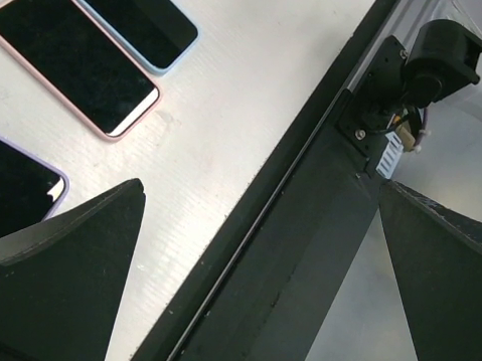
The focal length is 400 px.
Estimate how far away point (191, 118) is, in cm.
41.4
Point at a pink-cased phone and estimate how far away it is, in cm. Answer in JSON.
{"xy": [156, 94], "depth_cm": 38.8}
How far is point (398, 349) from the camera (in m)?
0.500
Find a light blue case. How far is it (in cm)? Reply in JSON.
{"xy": [152, 68], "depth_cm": 39.3}
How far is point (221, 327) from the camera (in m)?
0.386
